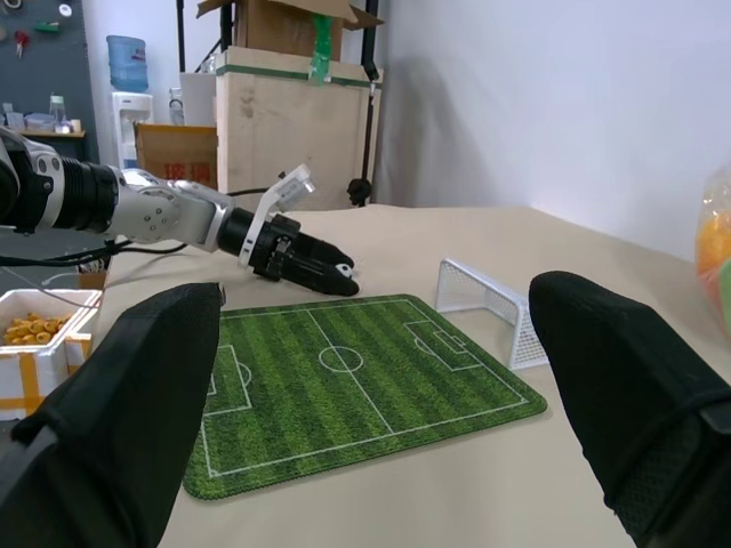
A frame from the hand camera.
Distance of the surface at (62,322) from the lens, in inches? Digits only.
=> 53.2
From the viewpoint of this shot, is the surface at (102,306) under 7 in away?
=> nope
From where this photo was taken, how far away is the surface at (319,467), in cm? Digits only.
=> 23.9
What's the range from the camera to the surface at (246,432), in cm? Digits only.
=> 26.0
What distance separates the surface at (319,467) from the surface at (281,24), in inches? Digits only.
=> 44.0
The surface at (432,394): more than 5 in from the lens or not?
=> yep
